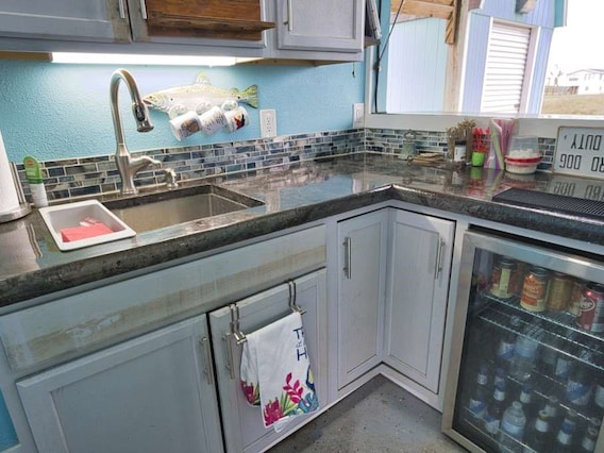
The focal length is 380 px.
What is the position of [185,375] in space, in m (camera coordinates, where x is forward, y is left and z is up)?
(1.01, 0.31, -0.40)

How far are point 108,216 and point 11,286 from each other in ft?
1.47

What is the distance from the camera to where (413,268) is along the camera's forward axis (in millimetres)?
1390

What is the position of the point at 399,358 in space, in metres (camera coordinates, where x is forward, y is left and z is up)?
(1.57, -0.41, -0.55)

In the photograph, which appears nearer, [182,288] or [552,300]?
[182,288]

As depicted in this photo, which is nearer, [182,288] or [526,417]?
[182,288]

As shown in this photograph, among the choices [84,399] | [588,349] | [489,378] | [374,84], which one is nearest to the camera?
[84,399]

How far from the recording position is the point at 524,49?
16.0ft

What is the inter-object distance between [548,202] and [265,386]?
969 millimetres

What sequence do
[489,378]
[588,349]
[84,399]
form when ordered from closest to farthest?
1. [84,399]
2. [588,349]
3. [489,378]

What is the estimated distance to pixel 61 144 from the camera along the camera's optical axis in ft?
4.08

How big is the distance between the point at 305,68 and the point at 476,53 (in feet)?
10.4

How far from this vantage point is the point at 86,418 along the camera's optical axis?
0.87m

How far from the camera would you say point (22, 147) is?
1182mm

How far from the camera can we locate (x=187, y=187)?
144cm

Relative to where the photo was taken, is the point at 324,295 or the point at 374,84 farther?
the point at 374,84

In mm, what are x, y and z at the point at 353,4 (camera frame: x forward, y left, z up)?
(1474, -202, 870)

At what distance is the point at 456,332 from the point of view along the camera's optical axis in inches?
49.9

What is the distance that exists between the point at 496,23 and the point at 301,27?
13.1ft

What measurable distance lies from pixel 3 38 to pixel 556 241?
148 centimetres

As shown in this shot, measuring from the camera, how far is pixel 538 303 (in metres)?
1.12

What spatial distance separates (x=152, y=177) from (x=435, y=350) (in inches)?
49.3

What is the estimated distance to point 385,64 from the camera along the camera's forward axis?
2009 mm
